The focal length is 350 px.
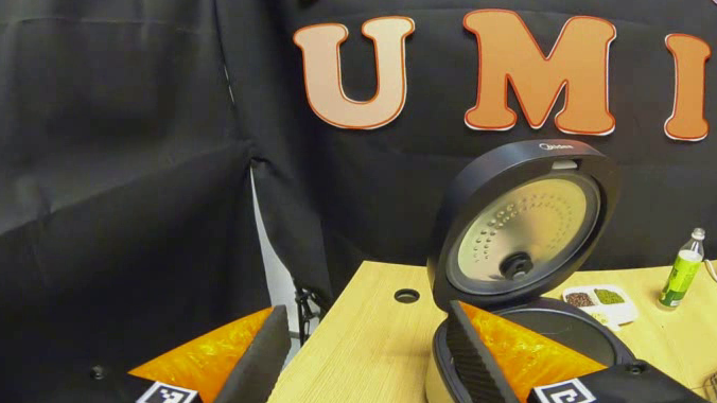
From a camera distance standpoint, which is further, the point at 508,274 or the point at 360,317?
the point at 360,317

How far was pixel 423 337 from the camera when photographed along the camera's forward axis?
57.6cm

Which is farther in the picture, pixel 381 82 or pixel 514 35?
pixel 381 82

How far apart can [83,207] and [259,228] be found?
0.648m

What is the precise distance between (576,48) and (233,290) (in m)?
1.183

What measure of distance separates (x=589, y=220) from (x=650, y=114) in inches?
20.73

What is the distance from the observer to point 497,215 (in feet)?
1.040

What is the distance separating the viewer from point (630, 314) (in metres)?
0.482

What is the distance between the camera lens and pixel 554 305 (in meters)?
0.379

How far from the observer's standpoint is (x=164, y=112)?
68.4cm

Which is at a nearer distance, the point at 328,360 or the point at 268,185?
the point at 328,360

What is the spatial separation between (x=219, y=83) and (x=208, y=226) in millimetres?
465

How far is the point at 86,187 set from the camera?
490mm

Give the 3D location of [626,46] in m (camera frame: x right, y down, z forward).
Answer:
(0.614, -0.378, 0.510)

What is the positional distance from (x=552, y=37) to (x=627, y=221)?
21.23 inches

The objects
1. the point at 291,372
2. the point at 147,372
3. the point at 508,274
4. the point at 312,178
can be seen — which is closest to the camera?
the point at 147,372

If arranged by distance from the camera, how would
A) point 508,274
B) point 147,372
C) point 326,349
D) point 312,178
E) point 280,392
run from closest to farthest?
point 147,372 < point 508,274 < point 280,392 < point 326,349 < point 312,178

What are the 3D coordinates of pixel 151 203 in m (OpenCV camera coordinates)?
(-0.457, 0.016, 0.651)

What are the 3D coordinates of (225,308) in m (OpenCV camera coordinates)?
(-0.401, 0.376, 0.932)

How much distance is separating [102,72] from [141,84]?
115 mm

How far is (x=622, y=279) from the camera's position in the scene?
24.50 inches

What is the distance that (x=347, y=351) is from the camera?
0.547 metres

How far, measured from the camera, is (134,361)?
0.577m
